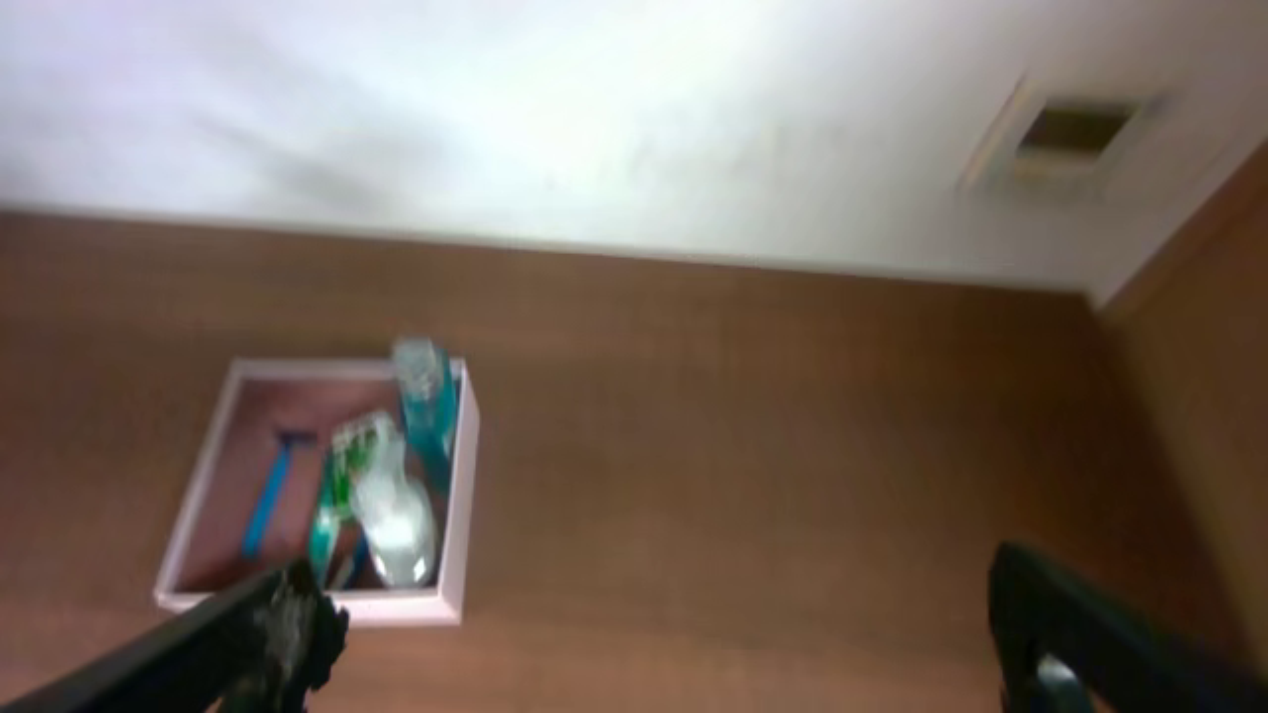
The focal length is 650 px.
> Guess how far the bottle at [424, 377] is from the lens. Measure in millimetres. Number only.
454
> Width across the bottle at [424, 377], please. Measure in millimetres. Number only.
40
